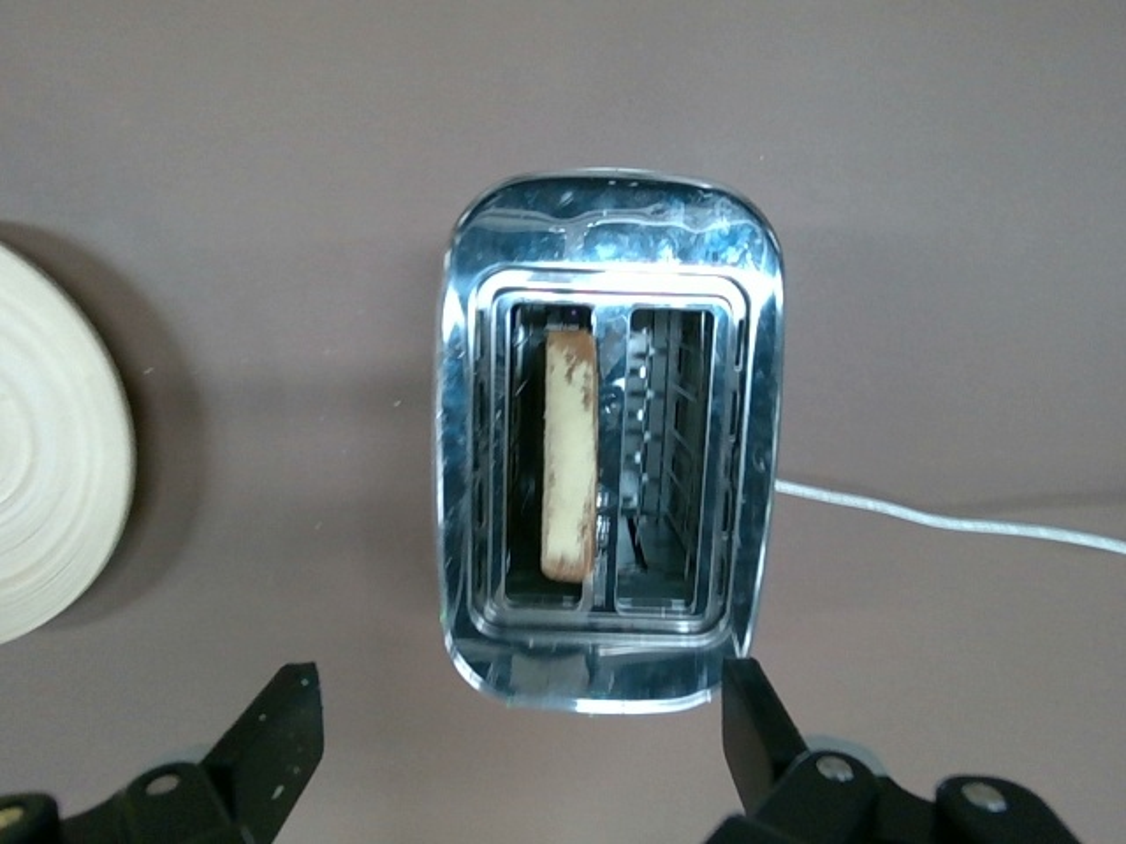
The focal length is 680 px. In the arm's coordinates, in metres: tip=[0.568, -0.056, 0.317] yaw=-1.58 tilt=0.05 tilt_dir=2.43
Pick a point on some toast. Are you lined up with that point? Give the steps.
Toast: at (567, 463)
Spot straight below the gripper: (545, 534)
Gap right in the image ≈ 0.009 m
Gap up in the image ≈ 0.028 m
Image right, in the arm's axes = (cos(yaw), sin(yaw)) = (cos(-1.58), sin(-1.58)) = (-0.009, -1.000)
Image up, in the arm's axes = (-sin(yaw), cos(yaw)) = (1.000, -0.009)
Move = gap right × image right + gap up × image up = 0.009 × (-0.009, -1.000) + 0.028 × (1.000, -0.009) = (0.028, -0.009) m
Goal = tip + move = (0.568, -0.056) + (0.028, -0.009) = (0.596, -0.065) m
Length of the move = √(0.028² + (-0.009)²) = 0.029 m
Lined up (within 0.02 m)? 0.029 ≥ 0.02, so no
